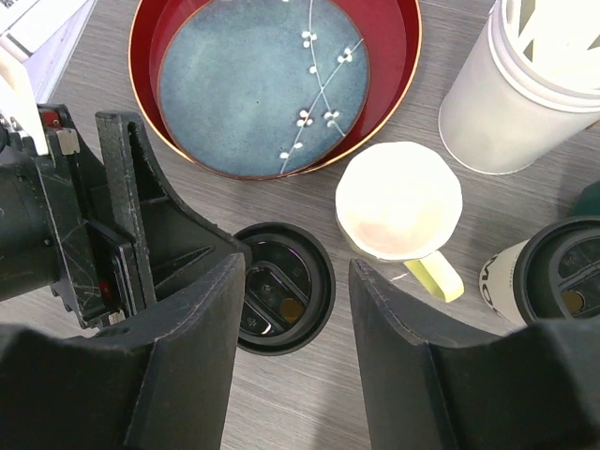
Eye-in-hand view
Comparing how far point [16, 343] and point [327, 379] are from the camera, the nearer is point [16, 343].
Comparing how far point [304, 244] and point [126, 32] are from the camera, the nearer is point [304, 244].
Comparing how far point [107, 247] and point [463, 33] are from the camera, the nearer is point [107, 247].
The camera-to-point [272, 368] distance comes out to 346 millimetres.
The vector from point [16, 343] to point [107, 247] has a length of 134 millimetres.
